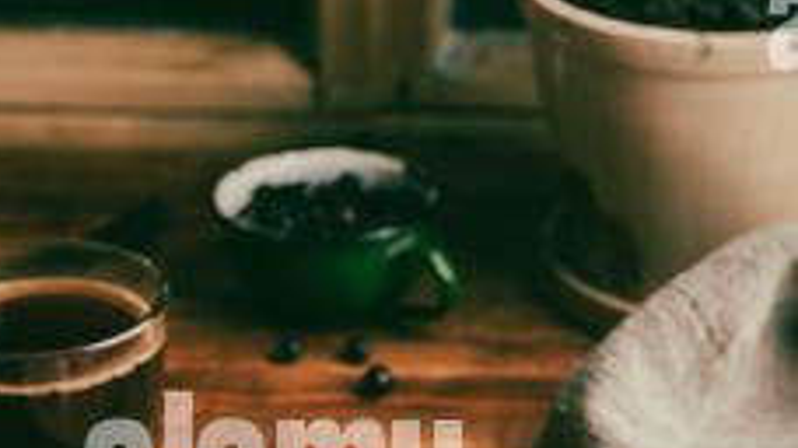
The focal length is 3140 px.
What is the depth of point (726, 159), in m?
1.169
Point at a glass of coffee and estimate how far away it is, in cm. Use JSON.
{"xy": [40, 397], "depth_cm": 102.5}
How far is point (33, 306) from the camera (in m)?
1.086
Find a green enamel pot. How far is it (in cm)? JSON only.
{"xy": [344, 257], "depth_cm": 121.0}
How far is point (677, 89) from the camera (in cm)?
114.8
